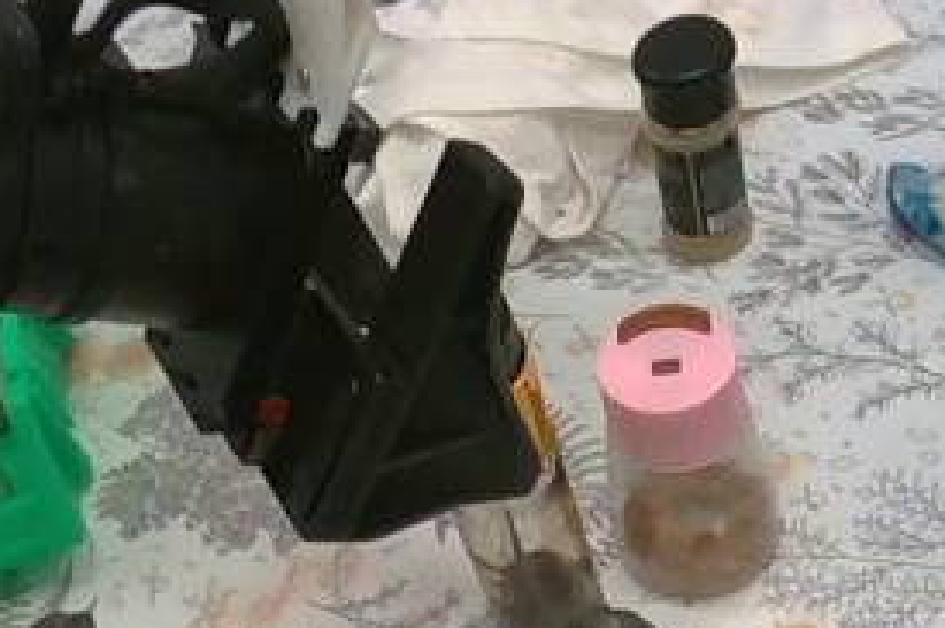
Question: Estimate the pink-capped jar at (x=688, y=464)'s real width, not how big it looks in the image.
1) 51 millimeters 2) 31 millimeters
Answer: 1

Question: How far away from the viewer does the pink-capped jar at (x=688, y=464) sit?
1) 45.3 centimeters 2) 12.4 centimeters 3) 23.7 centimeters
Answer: 1

